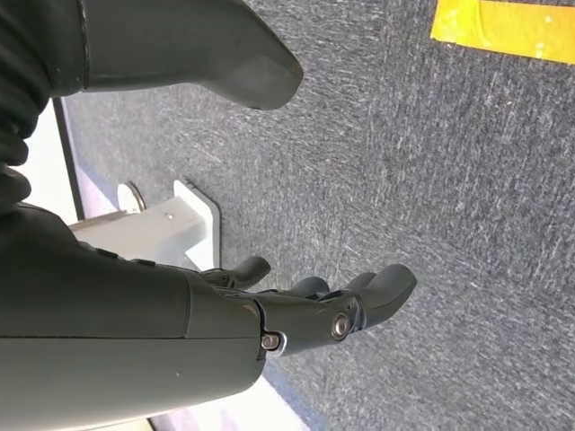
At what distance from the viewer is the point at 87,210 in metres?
3.061

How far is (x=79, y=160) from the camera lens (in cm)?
289.2

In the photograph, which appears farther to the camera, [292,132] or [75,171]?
[75,171]

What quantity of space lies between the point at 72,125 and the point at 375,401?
2722 millimetres

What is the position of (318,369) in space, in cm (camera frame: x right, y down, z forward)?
(9.5, 46.8, 116.2)

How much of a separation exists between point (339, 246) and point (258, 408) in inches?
36.80

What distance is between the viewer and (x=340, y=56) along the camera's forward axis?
78.5 centimetres

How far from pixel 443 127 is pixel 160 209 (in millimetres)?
1096

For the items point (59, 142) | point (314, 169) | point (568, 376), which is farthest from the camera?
point (59, 142)

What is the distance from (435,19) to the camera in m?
0.615

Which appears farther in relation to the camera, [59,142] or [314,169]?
[59,142]

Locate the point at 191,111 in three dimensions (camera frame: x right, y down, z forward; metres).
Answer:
(-0.326, -0.355, 1.342)

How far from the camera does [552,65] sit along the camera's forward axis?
50.7 centimetres

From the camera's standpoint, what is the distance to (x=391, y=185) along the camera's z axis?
771 millimetres

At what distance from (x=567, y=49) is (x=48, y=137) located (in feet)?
10.062

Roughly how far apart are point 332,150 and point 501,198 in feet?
1.245

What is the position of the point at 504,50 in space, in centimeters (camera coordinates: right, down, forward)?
(31.5, -24.0, 54.7)

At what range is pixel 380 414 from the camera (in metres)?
0.992

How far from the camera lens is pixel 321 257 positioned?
3.304 feet

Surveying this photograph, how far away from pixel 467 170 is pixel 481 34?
0.208 m

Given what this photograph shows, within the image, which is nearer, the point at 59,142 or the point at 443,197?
the point at 443,197

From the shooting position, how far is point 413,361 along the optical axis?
84.8cm

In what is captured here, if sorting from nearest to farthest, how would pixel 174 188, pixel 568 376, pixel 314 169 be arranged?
pixel 568 376
pixel 314 169
pixel 174 188
